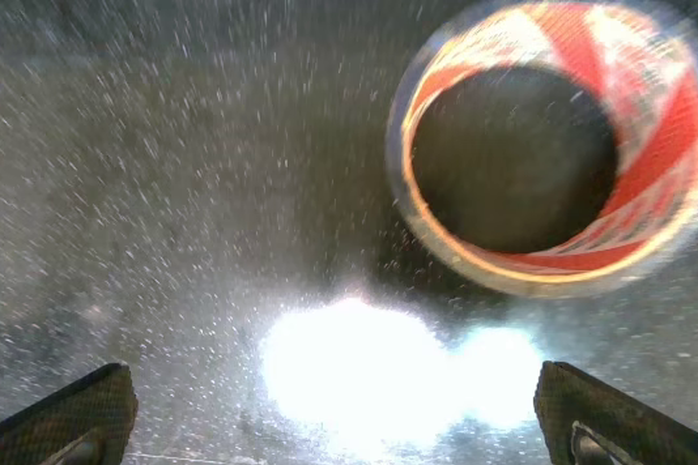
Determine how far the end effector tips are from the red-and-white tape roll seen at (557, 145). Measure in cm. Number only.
13.4
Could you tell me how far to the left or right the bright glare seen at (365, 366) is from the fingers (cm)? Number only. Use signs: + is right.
1.1
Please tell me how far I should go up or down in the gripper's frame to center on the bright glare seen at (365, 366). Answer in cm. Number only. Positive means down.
6.7
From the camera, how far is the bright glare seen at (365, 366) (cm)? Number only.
19.2
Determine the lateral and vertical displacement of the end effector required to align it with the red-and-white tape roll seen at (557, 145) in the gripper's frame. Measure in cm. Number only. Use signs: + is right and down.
(8.7, -2.6)
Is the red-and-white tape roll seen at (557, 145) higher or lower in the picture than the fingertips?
higher
